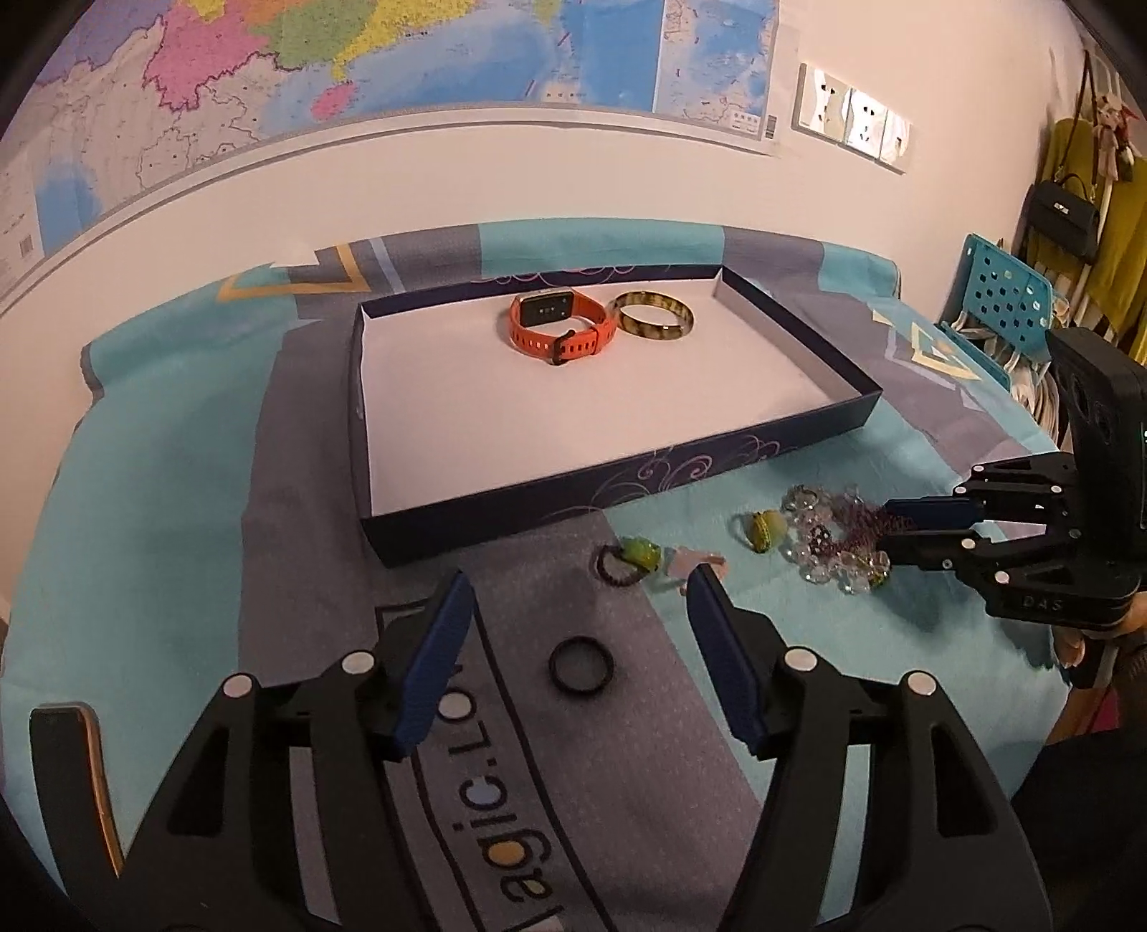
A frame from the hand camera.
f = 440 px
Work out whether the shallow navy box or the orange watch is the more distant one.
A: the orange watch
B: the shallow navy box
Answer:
A
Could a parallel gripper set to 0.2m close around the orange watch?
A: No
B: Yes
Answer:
B
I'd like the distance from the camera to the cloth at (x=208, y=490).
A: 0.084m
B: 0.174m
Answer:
B
